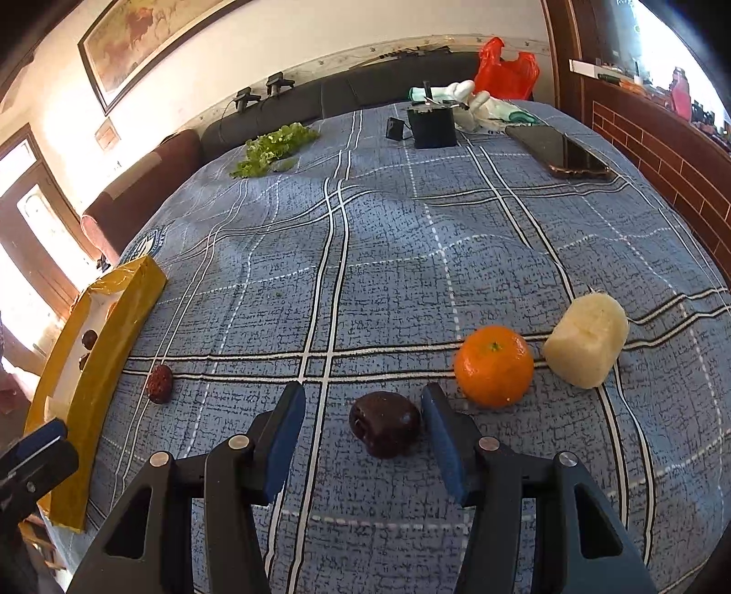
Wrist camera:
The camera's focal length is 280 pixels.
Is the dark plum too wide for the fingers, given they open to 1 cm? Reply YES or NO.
YES
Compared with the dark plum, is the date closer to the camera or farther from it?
Farther
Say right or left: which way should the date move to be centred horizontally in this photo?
Right
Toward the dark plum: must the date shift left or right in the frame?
Right
